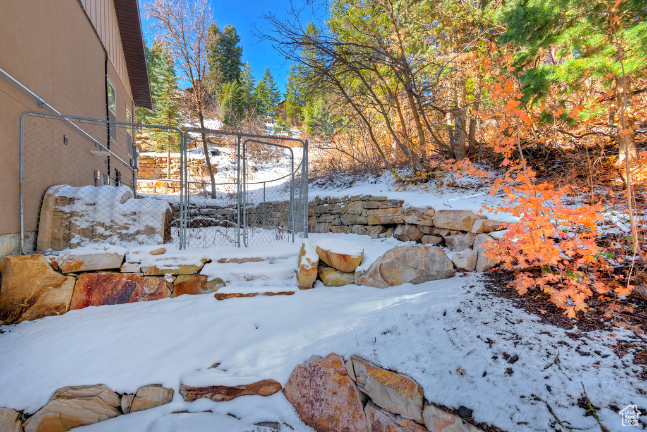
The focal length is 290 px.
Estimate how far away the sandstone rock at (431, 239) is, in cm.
464.5
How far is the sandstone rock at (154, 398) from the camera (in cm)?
254.1
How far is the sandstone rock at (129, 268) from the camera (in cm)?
349.2
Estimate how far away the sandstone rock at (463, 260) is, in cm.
336.5
